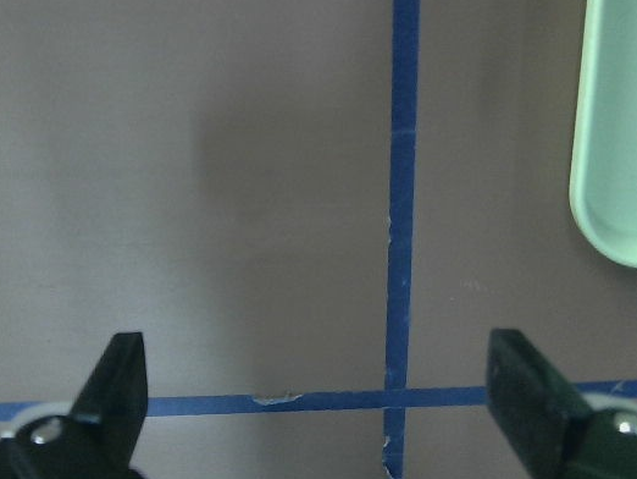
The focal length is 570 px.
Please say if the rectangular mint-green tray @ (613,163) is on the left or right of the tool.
My answer: right.
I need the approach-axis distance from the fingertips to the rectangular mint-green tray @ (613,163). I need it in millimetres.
I'd say 72 mm.
